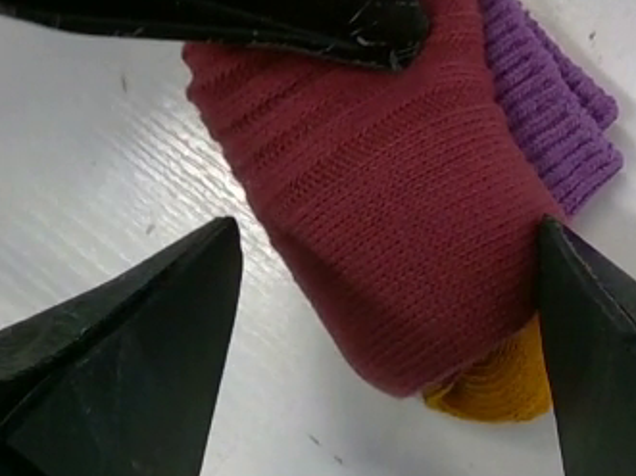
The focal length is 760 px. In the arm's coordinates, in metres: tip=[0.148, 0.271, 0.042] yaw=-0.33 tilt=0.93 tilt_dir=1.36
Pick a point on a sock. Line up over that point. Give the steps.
Sock: pixel (392, 190)
Going straight down, the gripper lands at: (384, 241)
Offset right in the picture ≈ 0.003 m
Offset up in the picture ≈ 0.010 m
Picture right, in the arm's axes = (cos(yaw), sin(yaw)) = (cos(-0.33), sin(-0.33)) = (0.946, -0.324)
Picture up, in the arm's axes = (-sin(yaw), cos(yaw)) = (0.324, 0.946)
Move = offset right * picture right + offset up * picture up = 0.003 * (0.946, -0.324) + 0.010 * (0.324, 0.946) = (0.006, 0.008) m
New position = tip + move = (0.148, 0.271) + (0.006, 0.008) = (0.154, 0.279) m
Distance to move = sqrt(0.006^2 + 0.008^2) = 0.010 m
Already lined up (within 0.02 m)? 0.010 < 0.02, so yes
